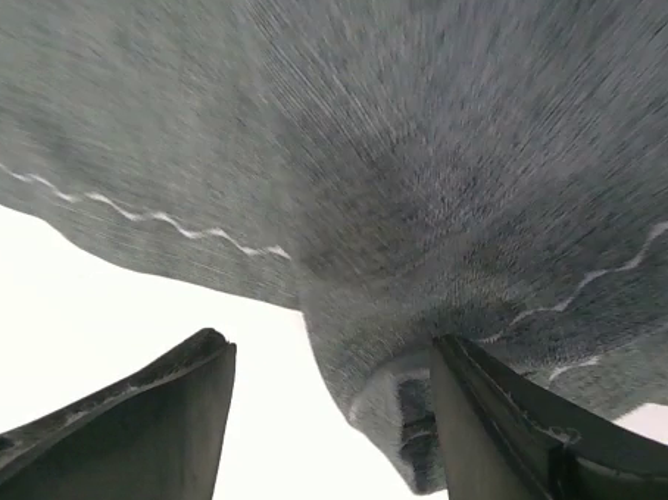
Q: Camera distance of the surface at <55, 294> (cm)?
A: Roughly 23.8 cm.
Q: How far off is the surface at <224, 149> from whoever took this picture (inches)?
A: Estimated at 7.3 in.
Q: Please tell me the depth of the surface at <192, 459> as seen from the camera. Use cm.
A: 10.9 cm or so.
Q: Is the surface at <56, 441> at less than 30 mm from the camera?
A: No.
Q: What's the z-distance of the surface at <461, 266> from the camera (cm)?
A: Close to 16.7 cm.
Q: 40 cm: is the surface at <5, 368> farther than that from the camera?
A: No.
